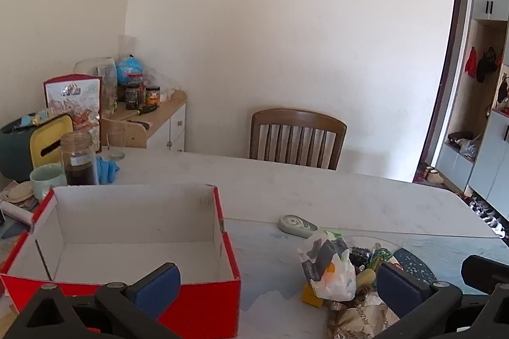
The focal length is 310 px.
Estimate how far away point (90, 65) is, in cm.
80.7
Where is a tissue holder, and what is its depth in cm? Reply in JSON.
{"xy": [32, 149], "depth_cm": 49.1}
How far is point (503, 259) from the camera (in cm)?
56.8
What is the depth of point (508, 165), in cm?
200.3
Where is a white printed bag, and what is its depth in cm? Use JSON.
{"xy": [328, 266], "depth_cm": 38.7}
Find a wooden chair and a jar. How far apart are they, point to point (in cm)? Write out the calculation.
Wooden chair: pixel (295, 136), depth: about 143.2 cm
Jar: pixel (78, 161), depth: about 40.0 cm
Gap in the image plane: about 44.8 cm
Depth gap = 143.2 - 40.0 = 103.2 cm
Distance = sqrt(gap in the image plane^2 + depth gap^2) = sqrt(44.8^2 + 103.2^2) = 112.5 cm
